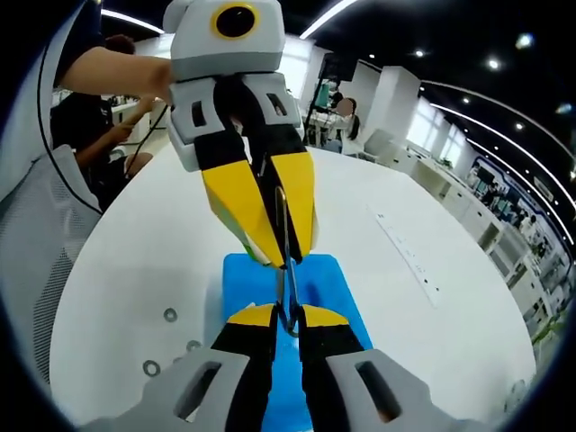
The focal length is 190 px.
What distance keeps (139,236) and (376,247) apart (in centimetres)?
40.6

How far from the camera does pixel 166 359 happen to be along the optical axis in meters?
0.115

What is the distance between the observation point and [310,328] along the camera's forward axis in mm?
81

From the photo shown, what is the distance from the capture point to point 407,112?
125.09 inches

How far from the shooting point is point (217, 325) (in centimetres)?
16.4

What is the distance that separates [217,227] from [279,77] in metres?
0.229

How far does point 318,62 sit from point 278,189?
4666mm

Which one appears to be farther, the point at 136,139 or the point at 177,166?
the point at 136,139

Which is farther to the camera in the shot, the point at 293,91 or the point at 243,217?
the point at 293,91

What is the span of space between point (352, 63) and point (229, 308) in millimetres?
1989

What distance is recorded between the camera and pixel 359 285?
0.821 ft

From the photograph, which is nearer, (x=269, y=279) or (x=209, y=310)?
(x=209, y=310)

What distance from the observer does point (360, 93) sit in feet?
11.733

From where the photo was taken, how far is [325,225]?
1.141 feet

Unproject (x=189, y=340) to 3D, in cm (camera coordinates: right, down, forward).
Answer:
(-9.9, 11.8, 14.0)

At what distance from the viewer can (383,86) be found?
3.054m

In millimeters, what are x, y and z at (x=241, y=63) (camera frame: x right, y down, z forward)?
(-32, -104, 91)
